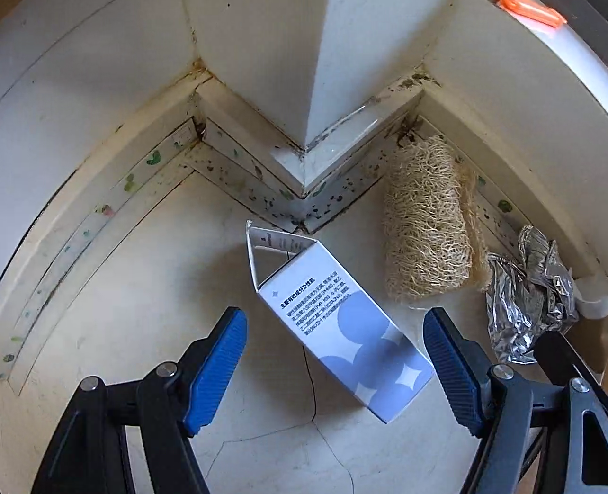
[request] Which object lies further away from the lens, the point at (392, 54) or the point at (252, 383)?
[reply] point at (252, 383)
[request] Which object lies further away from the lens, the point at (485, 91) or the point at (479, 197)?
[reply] point at (479, 197)
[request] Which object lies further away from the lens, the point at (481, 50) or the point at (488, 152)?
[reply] point at (488, 152)
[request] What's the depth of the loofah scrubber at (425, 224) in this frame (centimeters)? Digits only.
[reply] 12
